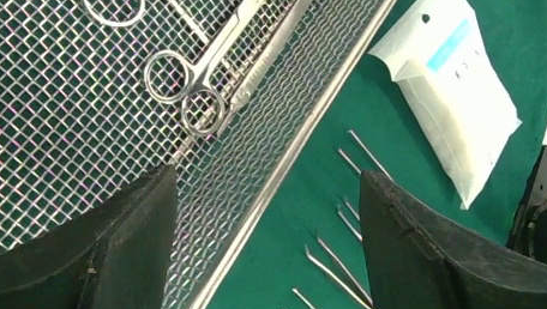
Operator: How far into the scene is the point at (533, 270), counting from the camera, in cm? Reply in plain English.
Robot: Seen from the camera, the point at (533, 270) lies at a depth of 7.6 centimeters.
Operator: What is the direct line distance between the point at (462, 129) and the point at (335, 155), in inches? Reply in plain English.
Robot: The segment joining the point at (462, 129) and the point at (335, 155) has a length of 4.5 inches.
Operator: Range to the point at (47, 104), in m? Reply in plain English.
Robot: The distance from the camera to the point at (47, 104) is 0.230 meters.
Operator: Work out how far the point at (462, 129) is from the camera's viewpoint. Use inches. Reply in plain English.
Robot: The z-distance from the camera to the point at (462, 129) is 15.7 inches.
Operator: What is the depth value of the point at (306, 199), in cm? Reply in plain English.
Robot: Relative to the camera, the point at (306, 199) sits at a depth of 33.3 centimeters.
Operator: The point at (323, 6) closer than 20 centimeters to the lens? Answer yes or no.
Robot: No.
